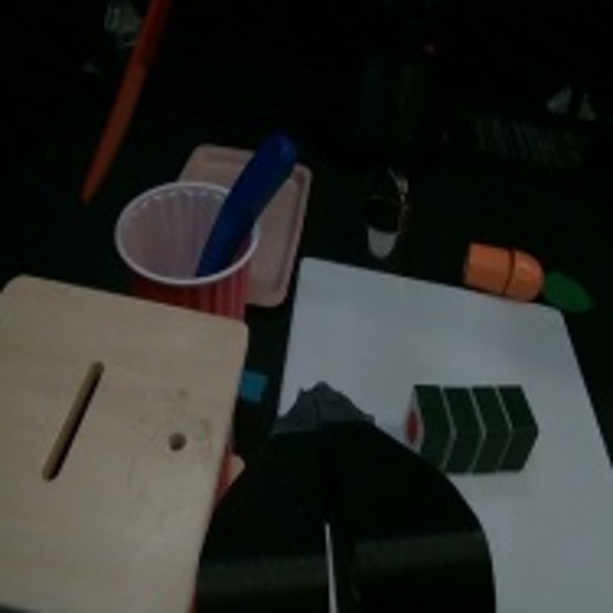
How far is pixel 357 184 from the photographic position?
2.043 feet

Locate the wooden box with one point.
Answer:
(70, 467)

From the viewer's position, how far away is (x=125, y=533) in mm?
203

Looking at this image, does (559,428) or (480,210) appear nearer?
(559,428)

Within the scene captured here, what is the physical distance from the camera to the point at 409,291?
501mm

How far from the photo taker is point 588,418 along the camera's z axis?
1.386 feet

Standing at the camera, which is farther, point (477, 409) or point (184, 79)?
point (184, 79)

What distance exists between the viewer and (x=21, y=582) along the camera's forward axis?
18.8 centimetres

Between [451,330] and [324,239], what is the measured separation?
156 millimetres

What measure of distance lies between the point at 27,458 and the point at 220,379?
3.57 inches

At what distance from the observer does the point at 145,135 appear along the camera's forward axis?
2.117 ft

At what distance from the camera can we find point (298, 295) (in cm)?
47.9

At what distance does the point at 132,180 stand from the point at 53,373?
0.363 meters

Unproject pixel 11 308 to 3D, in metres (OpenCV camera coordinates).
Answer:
(-0.161, 0.001, 0.272)

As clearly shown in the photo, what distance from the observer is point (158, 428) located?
0.234 m

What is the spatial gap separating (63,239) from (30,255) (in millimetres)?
33

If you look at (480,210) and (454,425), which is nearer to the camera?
(454,425)

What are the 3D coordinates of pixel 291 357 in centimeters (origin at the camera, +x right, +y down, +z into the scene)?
(-1.3, 3.3, 42.8)
